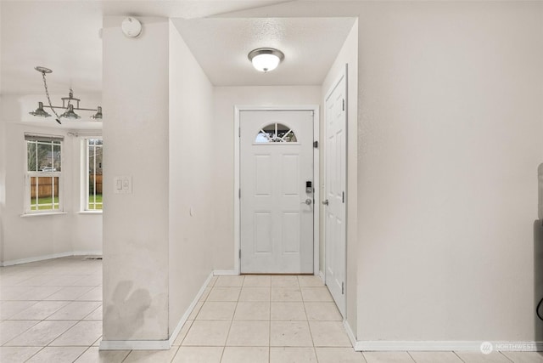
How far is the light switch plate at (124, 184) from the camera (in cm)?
204.5
